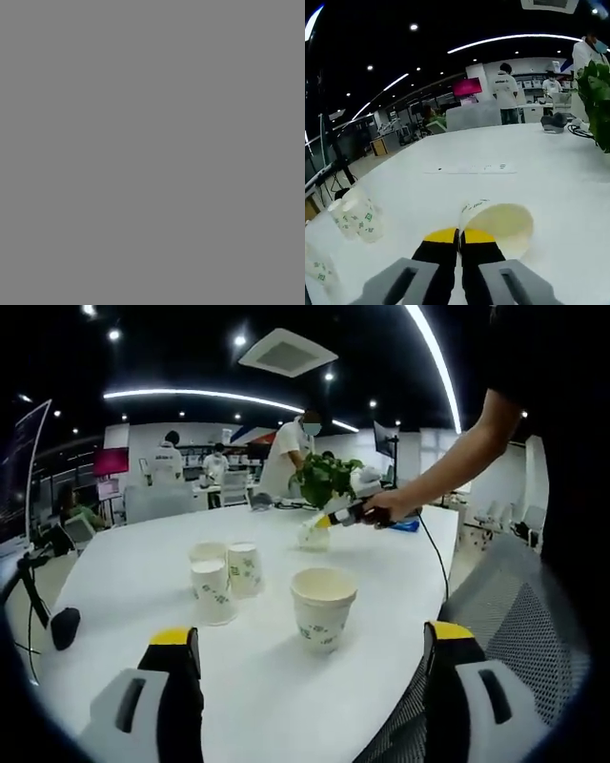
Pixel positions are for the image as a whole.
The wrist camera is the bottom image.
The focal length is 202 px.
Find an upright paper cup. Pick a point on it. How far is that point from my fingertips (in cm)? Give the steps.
Where the fingertips would meet: pixel (305, 610), depth: about 12.4 cm
Upright paper cup: pixel (324, 606), depth: about 18.7 cm
Forward = object depth - fingertip depth = 18.7 - 12.4 = 6.3 cm
Right of the fingertips: about 1.7 cm
Down from the fingertips: about 2.1 cm
Total distance = sqrt(forward^2 + right^2 + down^2) = sqrt(6.3^2 + 1.7^2 + 2.1^2) = 6.9 cm
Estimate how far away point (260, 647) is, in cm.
22.8
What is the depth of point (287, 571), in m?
0.438
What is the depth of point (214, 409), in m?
4.122
